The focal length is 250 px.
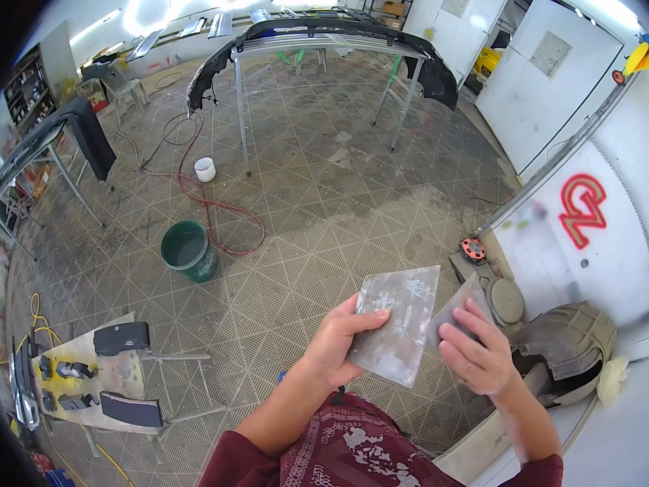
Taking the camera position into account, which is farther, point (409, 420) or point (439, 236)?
point (439, 236)

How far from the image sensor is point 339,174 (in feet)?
6.56

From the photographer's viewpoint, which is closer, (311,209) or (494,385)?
(494,385)

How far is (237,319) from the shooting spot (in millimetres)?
1420

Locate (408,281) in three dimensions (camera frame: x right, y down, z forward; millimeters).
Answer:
(101, 45, 287)

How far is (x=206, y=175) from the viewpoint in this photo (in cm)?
176.2

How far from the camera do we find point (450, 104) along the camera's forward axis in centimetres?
164.9

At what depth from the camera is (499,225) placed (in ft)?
5.08

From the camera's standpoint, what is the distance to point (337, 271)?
161.0 centimetres

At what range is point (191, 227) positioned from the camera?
1.31 meters

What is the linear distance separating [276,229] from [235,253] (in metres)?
0.33

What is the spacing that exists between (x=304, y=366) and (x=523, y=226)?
69.26 inches

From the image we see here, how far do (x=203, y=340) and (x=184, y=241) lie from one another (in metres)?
0.62

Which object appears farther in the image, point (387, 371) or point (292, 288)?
point (292, 288)

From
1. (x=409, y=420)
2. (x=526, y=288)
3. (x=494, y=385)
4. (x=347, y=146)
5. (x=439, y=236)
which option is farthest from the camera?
(x=347, y=146)

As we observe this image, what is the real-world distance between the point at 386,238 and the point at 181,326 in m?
1.57

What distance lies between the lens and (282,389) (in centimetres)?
27.0

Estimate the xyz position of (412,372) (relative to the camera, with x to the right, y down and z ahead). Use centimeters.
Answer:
(8.4, 12.6, 20.9)

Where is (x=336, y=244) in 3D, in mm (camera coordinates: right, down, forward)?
(80, 8, 1695)

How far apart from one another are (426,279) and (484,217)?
2.20 meters

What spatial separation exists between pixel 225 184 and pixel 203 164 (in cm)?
25.1

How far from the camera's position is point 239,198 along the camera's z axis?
6.014ft

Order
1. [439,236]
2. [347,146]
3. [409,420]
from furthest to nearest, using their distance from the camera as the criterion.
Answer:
1. [347,146]
2. [439,236]
3. [409,420]
